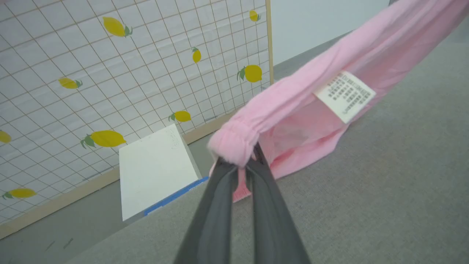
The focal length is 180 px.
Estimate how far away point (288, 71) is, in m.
1.041
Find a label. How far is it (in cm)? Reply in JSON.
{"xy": [346, 94], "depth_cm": 10.5}
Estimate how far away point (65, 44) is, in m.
0.419
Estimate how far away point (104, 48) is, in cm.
46.5
